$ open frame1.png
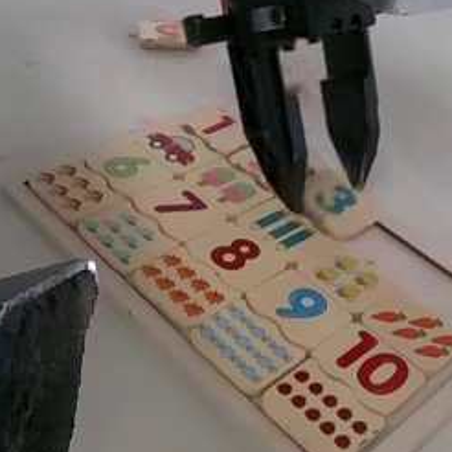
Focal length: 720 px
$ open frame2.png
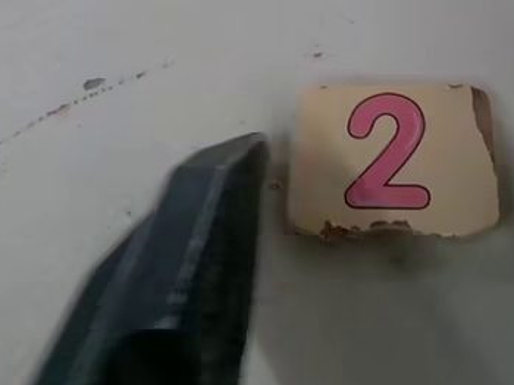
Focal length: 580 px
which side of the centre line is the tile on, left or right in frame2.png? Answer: Right
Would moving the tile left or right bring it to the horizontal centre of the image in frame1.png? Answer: Left
